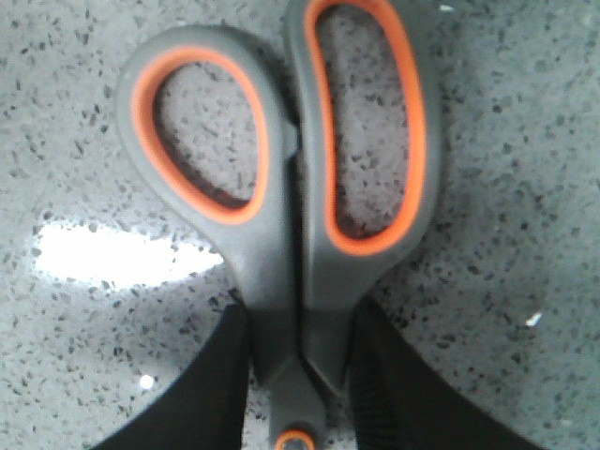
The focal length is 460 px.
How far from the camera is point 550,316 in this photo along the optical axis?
126 mm

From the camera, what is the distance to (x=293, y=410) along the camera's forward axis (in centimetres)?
11.9

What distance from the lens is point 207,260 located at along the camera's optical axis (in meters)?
0.12

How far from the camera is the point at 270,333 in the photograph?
114mm

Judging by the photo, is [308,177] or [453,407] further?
[308,177]

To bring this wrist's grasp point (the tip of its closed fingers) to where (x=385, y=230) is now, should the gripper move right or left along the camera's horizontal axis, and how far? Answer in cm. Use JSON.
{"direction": "right", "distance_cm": 2.1}

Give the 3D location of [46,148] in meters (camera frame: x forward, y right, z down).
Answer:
(0.122, -0.068, -0.018)

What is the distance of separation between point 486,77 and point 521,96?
0.034ft

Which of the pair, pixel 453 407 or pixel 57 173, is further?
pixel 57 173

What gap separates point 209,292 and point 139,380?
3.2 cm

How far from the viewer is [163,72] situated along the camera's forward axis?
0.368 feet

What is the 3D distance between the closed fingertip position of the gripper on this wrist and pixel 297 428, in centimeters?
2.3

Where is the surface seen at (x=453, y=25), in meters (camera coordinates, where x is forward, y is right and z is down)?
(0.118, 0.038, -0.048)

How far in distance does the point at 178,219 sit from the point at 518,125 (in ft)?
0.30

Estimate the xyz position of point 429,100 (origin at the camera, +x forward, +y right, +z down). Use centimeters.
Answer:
(11.2, 3.1, -2.8)

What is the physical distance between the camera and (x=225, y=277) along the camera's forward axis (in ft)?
0.41

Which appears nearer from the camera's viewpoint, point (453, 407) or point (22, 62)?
point (453, 407)

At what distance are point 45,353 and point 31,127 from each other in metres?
0.06

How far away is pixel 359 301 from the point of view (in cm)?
11.5

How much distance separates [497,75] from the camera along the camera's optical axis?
11.9cm

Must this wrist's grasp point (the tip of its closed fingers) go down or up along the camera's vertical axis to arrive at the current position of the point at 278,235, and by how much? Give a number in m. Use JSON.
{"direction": "up", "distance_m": 0.027}

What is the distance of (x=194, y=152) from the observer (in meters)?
0.12

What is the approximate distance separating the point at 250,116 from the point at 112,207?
1.75 inches

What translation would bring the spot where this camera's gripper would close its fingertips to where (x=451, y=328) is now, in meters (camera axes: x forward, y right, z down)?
(0.009, 0.040, -0.001)
